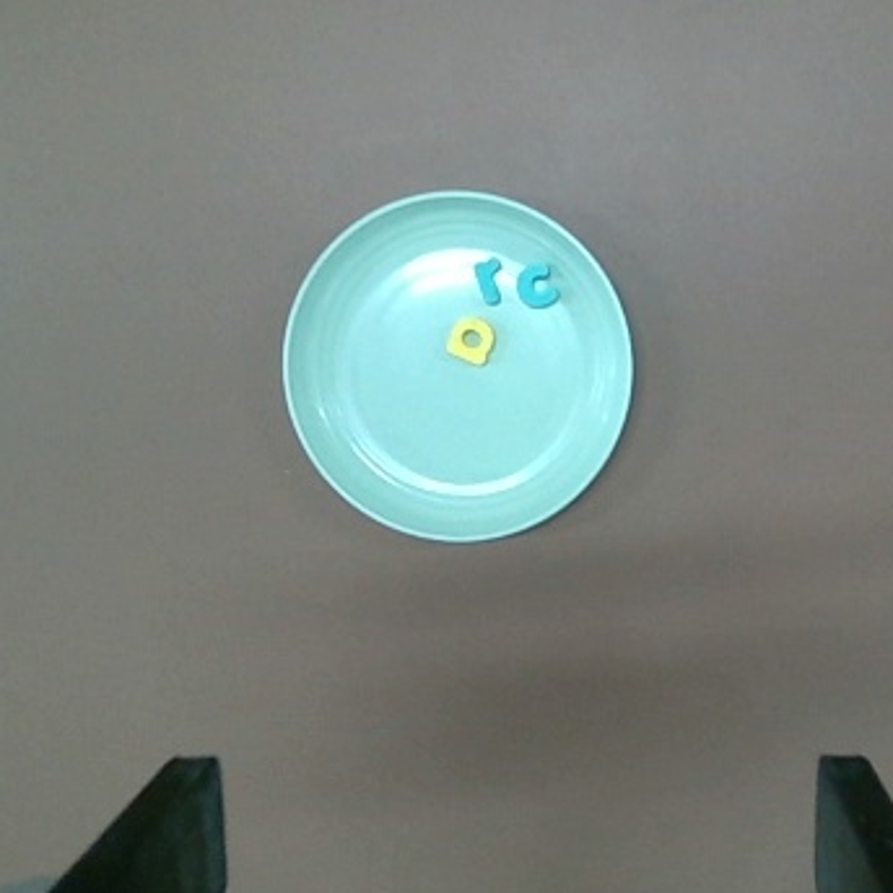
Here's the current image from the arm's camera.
### Determine whether the gripper is lined up with the green plate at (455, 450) to a tolerance of 51 mm.
no

### gripper pushed 180 mm where it points... still short of the green plate?
yes

